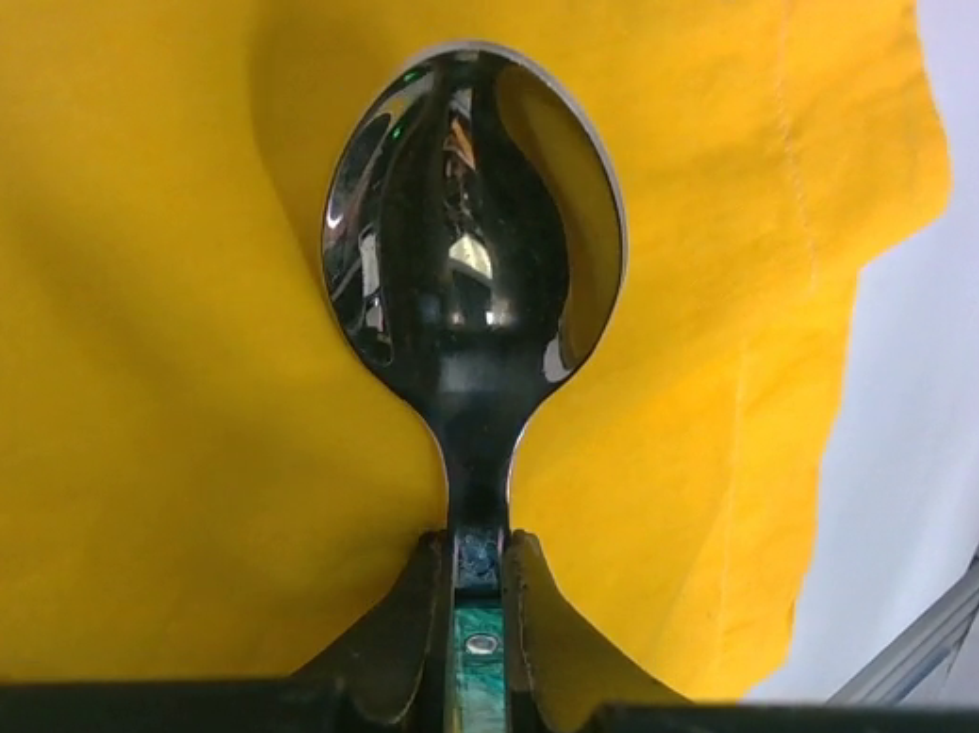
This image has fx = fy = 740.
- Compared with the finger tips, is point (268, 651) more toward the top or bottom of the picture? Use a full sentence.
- Point (268, 651) is closer to the bottom edge than the finger tips.
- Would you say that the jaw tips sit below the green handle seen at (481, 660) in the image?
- No.
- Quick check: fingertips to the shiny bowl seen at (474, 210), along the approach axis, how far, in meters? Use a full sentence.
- Only counting the approach direction, the shiny bowl seen at (474, 210) is forward of the fingertip plane by 0.011 m.
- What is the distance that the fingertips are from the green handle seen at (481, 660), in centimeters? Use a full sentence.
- The distance from the fingertips to the green handle seen at (481, 660) is 2.4 cm.
